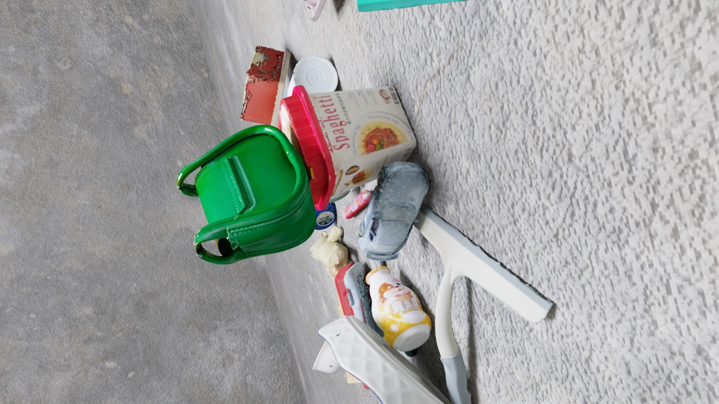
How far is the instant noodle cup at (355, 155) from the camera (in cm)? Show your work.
Endpoints: (297, 85), (347, 191)
Actual span ≈ 12.8 cm
Apparent span = sqrt((347 - 297)^2 + (191 - 85)^2) = 117 px
Focal length ≈ 520 px
Depth = focal length * actual span / apparent span = 520 * 12.8 / 117 = 56.9 cm
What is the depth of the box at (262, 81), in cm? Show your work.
Endpoints: (272, 48), (256, 123)
Actual span ≈ 13.3 cm
Apparent span = sqrt((272 - 256)^2 + (123 - 48)^2) = 77 px
Depth = focal length * actual span / apparent span = 520 * 13.3 / 77 = 89.8 cm
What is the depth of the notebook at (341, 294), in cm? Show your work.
Endpoints: (345, 265), (358, 383)
Actual span ≈ 22.0 cm
Apparent span = sqrt((358 - 345)^2 + (383 - 265)^2) = 119 px
Depth = focal length * actual span / apparent span = 520 * 22.0 / 119 = 96.1 cm
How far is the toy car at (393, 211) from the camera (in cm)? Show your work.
Endpoints: (410, 162), (374, 260)
Actual span ≈ 11.1 cm
Apparent span = sqrt((410 - 374)^2 + (260 - 162)^2) = 104 px
Depth = focal length * actual span / apparent span = 520 * 11.1 / 104 = 55.5 cm
